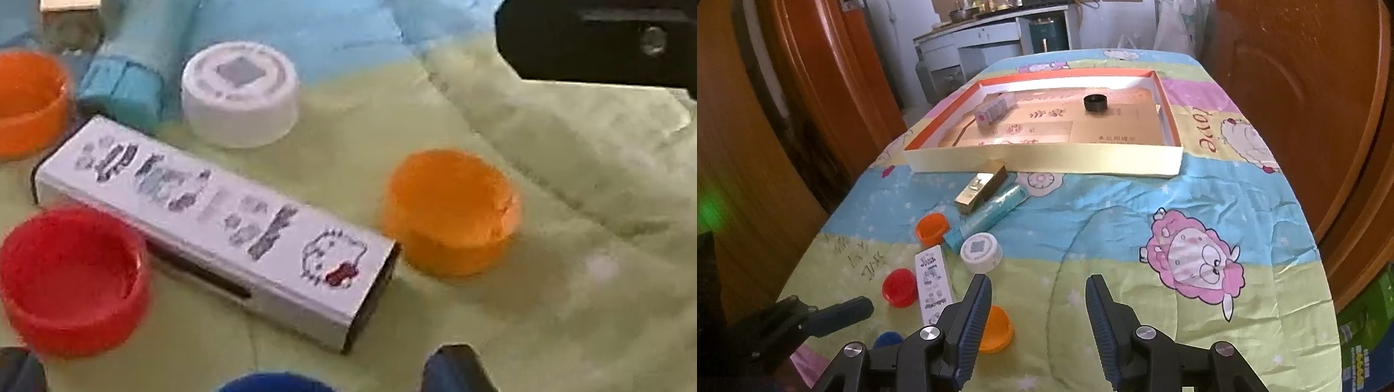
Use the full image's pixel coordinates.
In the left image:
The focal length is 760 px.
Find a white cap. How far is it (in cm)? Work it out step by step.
Position in the image: (241, 93)
Edge pixels: (182, 93), (299, 97)
Size in pixels = sqrt((299 - 182)^2 + (97 - 93)^2) = 117 px
Physical size: about 2.8 cm
Distance = focal length * physical size / size in pixels = 760 * 2.8 / 117 = 18.2 cm
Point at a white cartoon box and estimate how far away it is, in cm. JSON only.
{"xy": [216, 231], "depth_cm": 15.3}
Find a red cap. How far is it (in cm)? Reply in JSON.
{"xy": [74, 280], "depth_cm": 14.9}
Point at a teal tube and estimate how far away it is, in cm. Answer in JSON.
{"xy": [150, 31], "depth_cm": 20.5}
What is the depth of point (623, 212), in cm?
17.7
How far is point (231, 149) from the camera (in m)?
0.19
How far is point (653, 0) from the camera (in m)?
0.12
